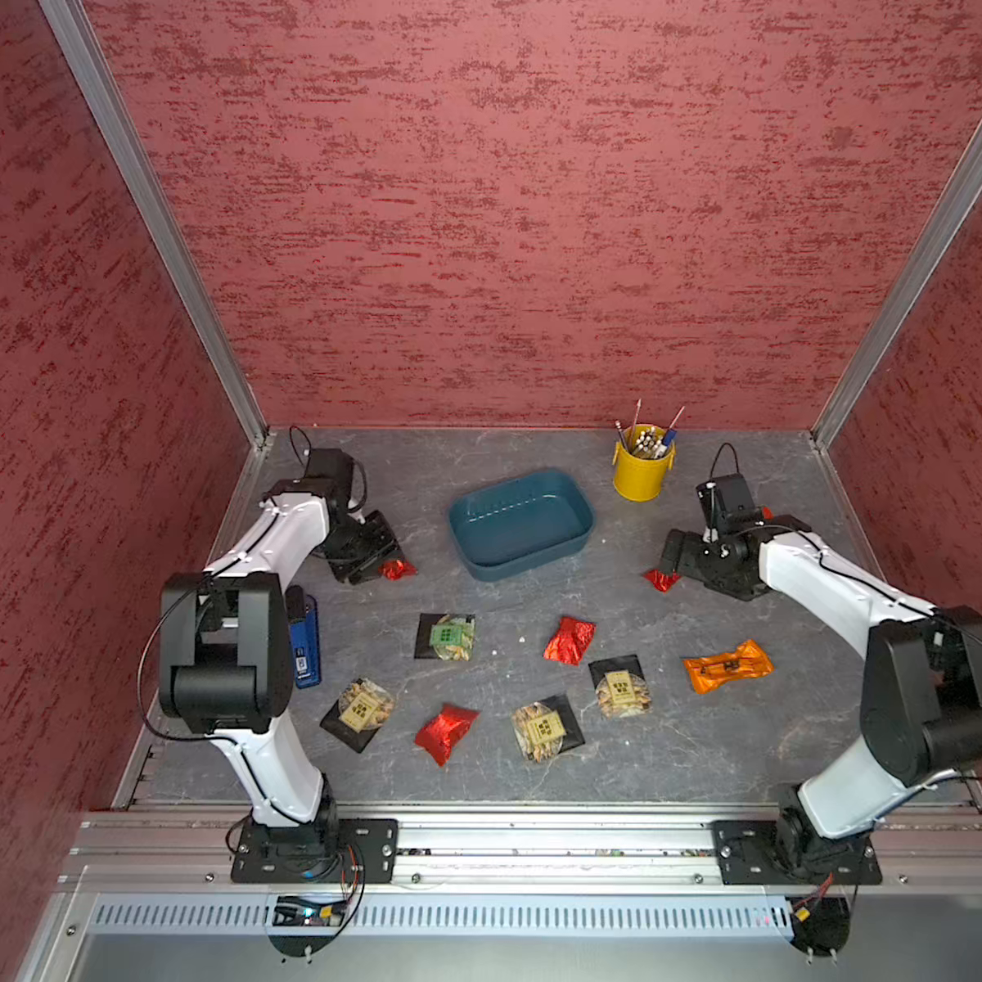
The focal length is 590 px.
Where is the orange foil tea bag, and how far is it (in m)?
(748, 660), 0.903 m
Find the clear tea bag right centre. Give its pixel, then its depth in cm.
(621, 690), 88.9 cm
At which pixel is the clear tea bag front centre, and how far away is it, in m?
(539, 731), 0.850 m
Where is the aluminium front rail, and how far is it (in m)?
(971, 851), 0.776 m
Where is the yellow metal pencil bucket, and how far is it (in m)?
(640, 457), 1.033 m
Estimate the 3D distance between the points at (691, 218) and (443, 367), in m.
0.509
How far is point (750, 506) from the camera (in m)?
0.747
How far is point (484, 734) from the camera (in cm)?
85.5
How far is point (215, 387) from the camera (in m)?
1.124
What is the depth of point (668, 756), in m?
0.835
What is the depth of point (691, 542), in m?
0.859
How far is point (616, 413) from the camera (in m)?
1.241
